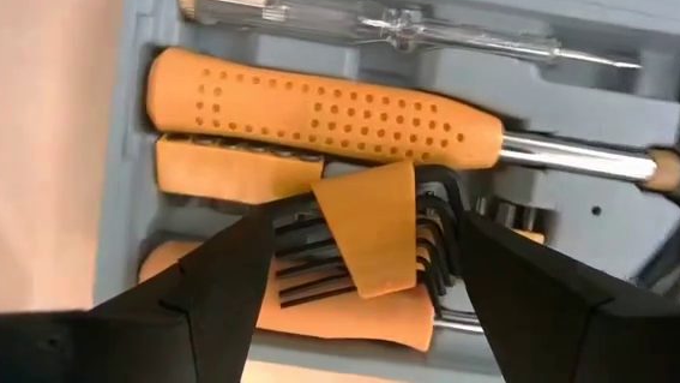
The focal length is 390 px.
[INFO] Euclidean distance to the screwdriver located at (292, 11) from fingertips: 68 mm.
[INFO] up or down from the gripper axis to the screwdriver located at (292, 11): Up.
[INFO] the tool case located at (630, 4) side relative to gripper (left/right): Right.
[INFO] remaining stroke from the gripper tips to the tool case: 21 mm.
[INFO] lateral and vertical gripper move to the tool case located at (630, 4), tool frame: Right 71 mm / up 61 mm.
